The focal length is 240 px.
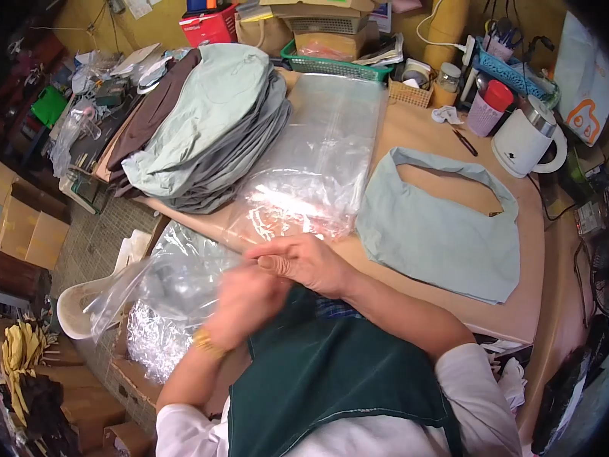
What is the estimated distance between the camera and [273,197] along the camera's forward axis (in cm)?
47.0

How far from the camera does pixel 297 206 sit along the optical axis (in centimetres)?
46.1

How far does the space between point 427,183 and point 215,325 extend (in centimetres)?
51.2

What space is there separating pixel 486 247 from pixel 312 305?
38.4cm

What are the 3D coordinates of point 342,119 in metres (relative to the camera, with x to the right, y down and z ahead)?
(0.093, -0.263, 0.519)

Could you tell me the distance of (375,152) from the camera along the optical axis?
490 mm

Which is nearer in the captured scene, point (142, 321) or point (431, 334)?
point (431, 334)

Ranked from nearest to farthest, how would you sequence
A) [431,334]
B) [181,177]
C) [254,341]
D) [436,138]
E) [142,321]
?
1. [431,334]
2. [181,177]
3. [254,341]
4. [436,138]
5. [142,321]

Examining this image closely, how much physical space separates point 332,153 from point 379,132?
14.1 centimetres

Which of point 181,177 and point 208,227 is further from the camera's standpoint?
point 208,227

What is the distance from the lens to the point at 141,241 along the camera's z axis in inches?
35.30

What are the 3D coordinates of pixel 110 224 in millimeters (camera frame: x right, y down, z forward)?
(-1605, -38, 1449)

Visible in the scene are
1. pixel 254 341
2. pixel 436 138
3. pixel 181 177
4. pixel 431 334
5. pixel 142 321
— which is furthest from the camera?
pixel 142 321

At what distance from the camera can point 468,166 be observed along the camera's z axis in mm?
424

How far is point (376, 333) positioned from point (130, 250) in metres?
1.100

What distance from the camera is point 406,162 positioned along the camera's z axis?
47.8 centimetres

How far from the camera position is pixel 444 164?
432 millimetres

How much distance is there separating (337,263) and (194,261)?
21.19 inches

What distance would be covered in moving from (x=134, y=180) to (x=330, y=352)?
20.24 inches

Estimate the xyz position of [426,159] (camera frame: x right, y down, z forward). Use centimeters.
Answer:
(26.4, -14.9, 44.1)

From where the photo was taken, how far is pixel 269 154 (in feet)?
1.647

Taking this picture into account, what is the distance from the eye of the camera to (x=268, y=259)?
0.784 feet

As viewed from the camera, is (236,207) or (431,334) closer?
(431,334)
